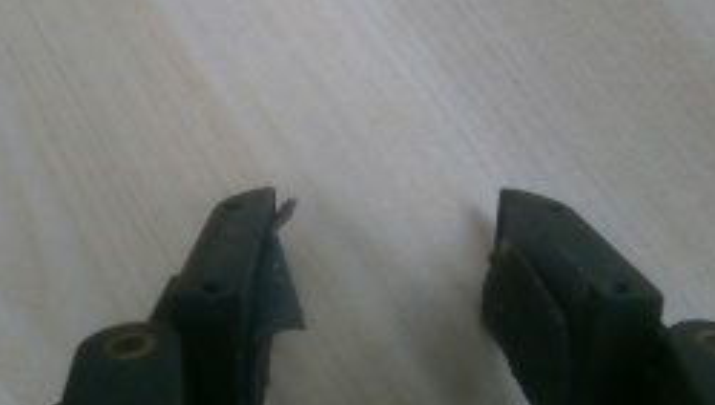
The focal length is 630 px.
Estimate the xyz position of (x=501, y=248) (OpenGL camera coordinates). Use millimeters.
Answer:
(21, -7, -92)

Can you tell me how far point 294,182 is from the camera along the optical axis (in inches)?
4.62

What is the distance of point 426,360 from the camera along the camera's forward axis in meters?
0.114

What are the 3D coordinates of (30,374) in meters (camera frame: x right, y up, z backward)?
(-0.059, -0.031, -0.110)

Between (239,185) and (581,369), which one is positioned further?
(239,185)

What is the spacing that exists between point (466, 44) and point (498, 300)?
0.055 metres

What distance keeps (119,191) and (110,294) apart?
0.019 meters

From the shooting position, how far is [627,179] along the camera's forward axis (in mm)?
120

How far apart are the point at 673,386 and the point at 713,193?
0.229 feet

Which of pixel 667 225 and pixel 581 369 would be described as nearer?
pixel 581 369

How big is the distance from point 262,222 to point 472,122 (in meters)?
0.053

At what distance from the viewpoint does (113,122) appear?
0.386 ft

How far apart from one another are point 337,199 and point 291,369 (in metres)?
0.032

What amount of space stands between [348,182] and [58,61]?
0.201 feet

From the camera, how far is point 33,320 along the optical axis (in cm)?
11.1

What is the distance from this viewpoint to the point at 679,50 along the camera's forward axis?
0.409ft

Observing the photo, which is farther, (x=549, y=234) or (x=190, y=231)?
(x=190, y=231)

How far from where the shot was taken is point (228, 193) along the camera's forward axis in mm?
117

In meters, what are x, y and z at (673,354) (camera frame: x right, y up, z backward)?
(0.032, -0.015, -0.065)

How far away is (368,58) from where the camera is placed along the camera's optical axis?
12.2 centimetres

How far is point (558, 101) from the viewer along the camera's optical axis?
0.122 meters
